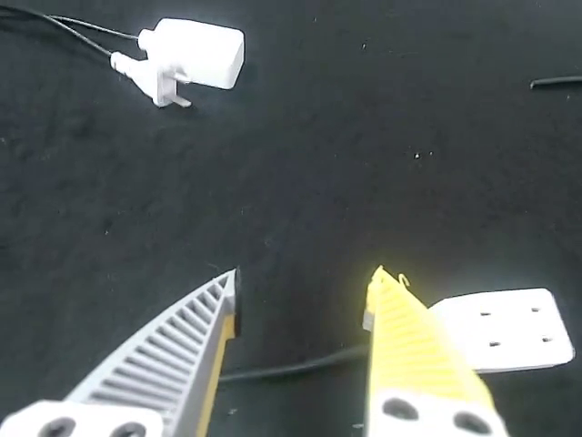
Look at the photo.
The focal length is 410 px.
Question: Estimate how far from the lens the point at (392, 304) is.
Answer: Around 105 mm

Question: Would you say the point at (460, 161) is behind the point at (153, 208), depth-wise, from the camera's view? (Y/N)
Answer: Y

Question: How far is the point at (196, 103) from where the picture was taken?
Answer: Around 230 mm

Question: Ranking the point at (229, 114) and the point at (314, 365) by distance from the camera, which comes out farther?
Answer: The point at (229, 114)

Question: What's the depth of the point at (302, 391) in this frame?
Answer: Around 165 mm

